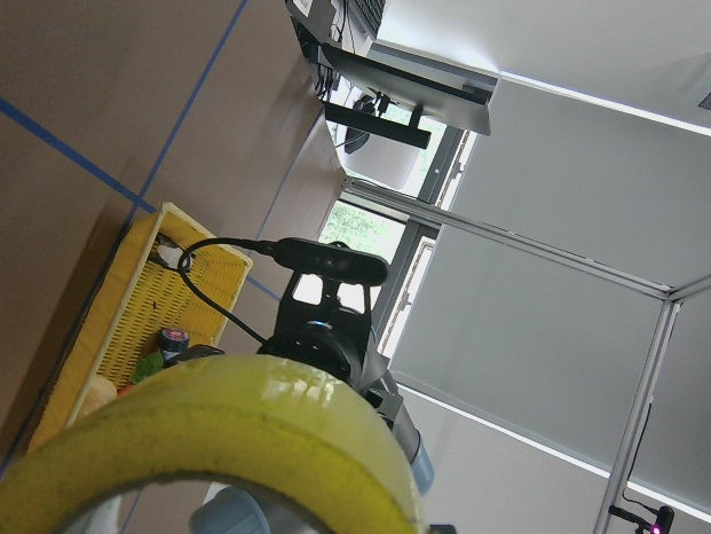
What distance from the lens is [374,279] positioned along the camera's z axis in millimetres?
372

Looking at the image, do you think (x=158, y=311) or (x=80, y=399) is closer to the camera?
(x=80, y=399)

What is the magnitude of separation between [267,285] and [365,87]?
49.4 centimetres

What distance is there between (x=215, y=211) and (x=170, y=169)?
0.550ft

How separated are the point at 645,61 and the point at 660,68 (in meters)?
0.078

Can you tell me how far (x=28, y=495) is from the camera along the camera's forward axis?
0.359 ft

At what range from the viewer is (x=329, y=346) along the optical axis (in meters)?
0.362

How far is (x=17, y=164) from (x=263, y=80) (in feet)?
1.518

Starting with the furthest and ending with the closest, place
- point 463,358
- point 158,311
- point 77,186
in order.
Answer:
1. point 463,358
2. point 158,311
3. point 77,186

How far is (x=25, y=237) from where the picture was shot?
0.537m

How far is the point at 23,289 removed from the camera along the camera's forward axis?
0.558m

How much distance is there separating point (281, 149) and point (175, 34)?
16.00 inches

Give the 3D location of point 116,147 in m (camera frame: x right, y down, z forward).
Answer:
(-0.276, -0.138, 0.614)

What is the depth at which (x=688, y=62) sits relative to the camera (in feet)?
7.448

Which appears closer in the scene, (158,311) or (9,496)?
(9,496)

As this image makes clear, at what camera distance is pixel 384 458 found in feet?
0.419

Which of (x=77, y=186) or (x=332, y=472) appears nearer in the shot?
(x=332, y=472)

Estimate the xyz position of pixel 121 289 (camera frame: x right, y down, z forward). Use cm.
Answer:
(-27.7, 2.7, 63.2)

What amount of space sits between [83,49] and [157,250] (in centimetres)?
27.6

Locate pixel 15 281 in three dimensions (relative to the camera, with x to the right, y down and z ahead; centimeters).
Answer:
(-34.9, 1.5, 54.5)

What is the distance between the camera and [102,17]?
529 mm

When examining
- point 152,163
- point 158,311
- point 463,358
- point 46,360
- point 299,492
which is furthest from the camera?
point 463,358

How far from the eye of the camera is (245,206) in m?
0.983
